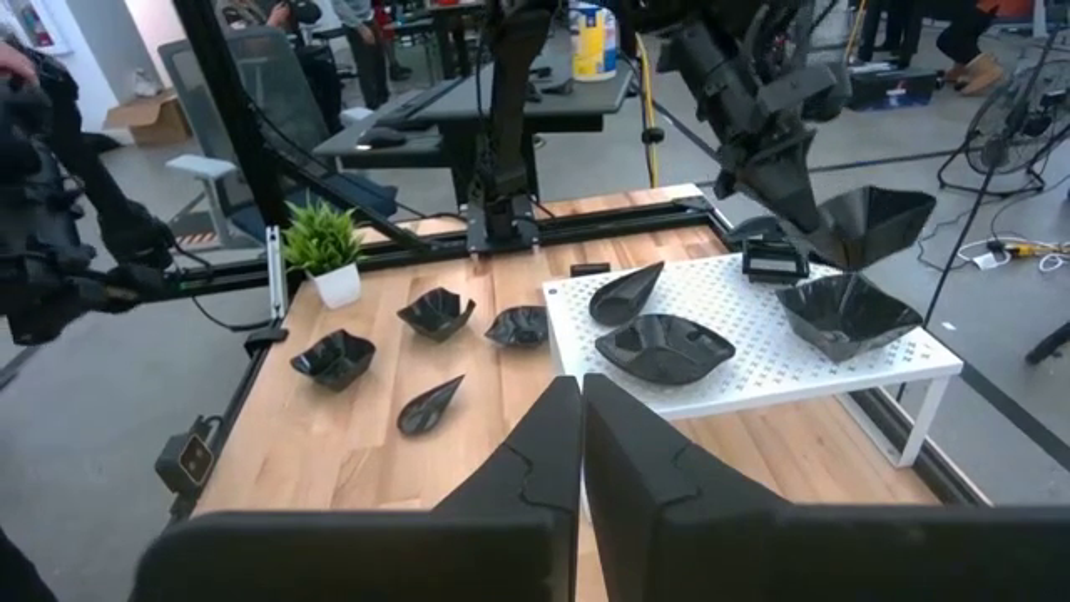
<question>Longest visible extent of the glossy black plate at (662, 348)? I need it in cm. Round it.</question>
<answer>9 cm</answer>
<question>Let me know the depth of the glossy black plate at (662, 348). I need it in cm. Round it.</question>
<answer>44 cm</answer>
<question>how far away is the glossy black plate at (662, 348) from the white perforated board at (778, 370)
I need it in cm. Round it.</question>
<answer>10 cm</answer>
